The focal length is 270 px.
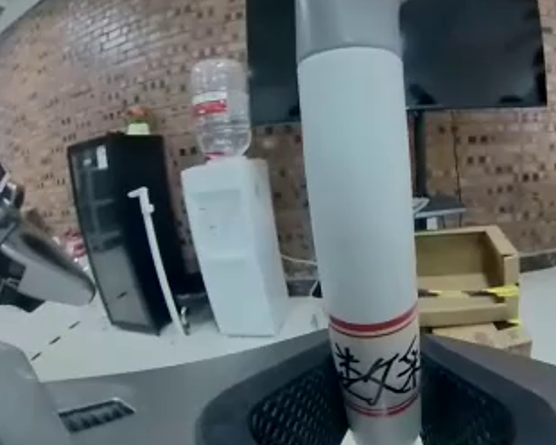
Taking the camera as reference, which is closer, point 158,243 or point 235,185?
point 235,185

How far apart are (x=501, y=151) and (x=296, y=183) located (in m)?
1.231

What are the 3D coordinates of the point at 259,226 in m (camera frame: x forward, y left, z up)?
(1.351, 0.089, -0.021)

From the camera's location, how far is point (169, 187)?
183.6 cm

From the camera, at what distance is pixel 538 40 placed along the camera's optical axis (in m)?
0.609

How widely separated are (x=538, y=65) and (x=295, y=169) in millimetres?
1353

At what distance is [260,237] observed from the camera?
137.1 cm

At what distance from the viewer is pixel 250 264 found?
133.3 cm

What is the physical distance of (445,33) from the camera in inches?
30.18

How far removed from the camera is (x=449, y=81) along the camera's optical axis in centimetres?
82.0

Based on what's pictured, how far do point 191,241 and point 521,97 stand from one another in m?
2.023

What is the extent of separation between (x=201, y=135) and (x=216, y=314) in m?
0.891

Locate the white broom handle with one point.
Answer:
(359, 182)

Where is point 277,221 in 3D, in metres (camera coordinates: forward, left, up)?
(1.690, 0.006, 0.005)

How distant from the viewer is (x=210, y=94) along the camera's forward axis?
1.205 meters

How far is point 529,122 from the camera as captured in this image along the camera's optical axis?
103.4cm

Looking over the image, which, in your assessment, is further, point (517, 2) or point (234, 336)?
point (234, 336)
